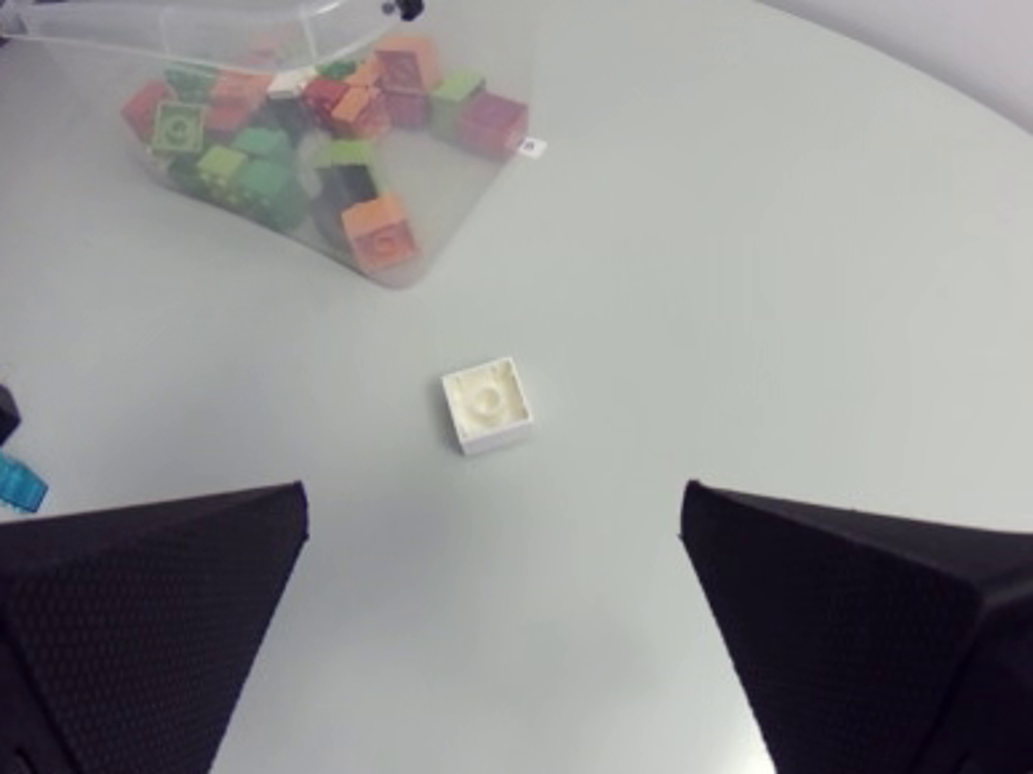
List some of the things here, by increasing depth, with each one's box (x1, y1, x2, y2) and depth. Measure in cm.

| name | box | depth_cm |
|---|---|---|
| red toy block | [302, 77, 350, 125] | 18.2 |
| red toy block | [208, 69, 272, 112] | 19.0 |
| red toy block | [328, 85, 390, 139] | 19.4 |
| red toy block | [374, 35, 440, 93] | 20.2 |
| green toy block | [165, 64, 216, 104] | 20.3 |
| red toy block | [382, 91, 430, 131] | 21.6 |
| red toy block | [206, 101, 256, 141] | 22.3 |
| green toy block | [232, 125, 294, 163] | 22.8 |
| green toy block | [430, 69, 486, 141] | 24.4 |
| green toy block | [152, 101, 206, 155] | 25.6 |
| white toy block | [443, 358, 534, 456] | 26.2 |
| red toy block | [342, 195, 419, 272] | 26.7 |
| red toy block | [123, 80, 174, 141] | 26.7 |
| green toy block | [235, 160, 307, 232] | 28.0 |
| green toy block | [198, 144, 248, 195] | 28.0 |
| red toy block | [459, 91, 529, 160] | 30.1 |

